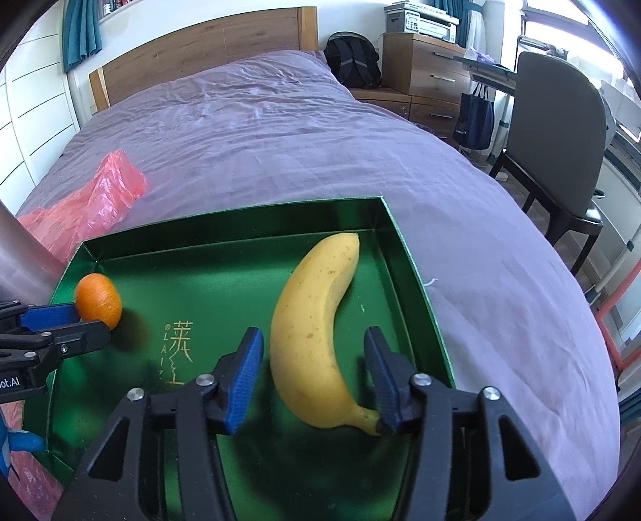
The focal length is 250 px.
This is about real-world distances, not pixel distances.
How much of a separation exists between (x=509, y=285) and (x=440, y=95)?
60.57 inches

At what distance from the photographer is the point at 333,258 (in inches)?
5.57

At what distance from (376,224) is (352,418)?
0.138 meters

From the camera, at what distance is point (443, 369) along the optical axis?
0.322 ft

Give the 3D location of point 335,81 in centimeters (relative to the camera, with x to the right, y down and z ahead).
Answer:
(10.0, -85.2, 88.9)

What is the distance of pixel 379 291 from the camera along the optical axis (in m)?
0.159

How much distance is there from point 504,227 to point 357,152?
0.200 meters

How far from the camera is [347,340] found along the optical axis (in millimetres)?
138

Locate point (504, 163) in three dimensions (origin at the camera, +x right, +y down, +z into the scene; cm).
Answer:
(69.9, -38.5, 63.6)

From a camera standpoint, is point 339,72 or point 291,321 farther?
point 339,72

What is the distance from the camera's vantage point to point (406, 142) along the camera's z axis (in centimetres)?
33.3

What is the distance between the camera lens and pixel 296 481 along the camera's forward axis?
3.48 inches

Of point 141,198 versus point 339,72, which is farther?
point 339,72

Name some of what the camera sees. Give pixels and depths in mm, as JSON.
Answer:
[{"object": "green tray", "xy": [224, 225], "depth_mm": 183}, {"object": "banana", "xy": [317, 333], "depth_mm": 112}]

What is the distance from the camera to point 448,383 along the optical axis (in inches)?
3.64

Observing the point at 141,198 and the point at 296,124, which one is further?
the point at 296,124

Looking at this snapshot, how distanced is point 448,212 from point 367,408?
185 mm

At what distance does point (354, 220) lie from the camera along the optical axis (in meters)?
0.187
